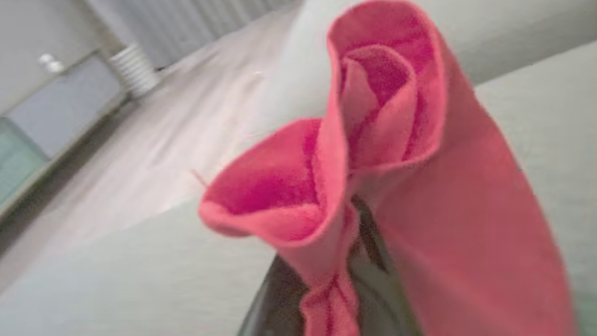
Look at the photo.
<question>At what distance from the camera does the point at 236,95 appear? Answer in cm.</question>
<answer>209.0 cm</answer>
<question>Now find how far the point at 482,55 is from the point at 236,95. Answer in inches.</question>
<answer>67.4 in</answer>
